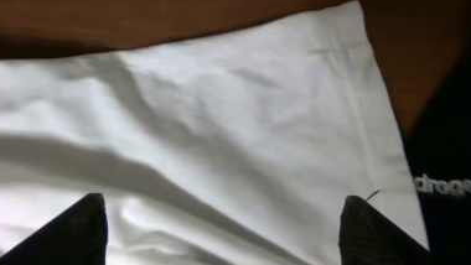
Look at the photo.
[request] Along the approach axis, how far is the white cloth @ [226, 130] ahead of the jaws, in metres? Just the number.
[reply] 0.132
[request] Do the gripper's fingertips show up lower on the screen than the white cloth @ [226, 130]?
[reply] yes
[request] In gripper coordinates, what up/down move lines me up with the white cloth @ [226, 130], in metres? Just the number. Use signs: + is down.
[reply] 0.055
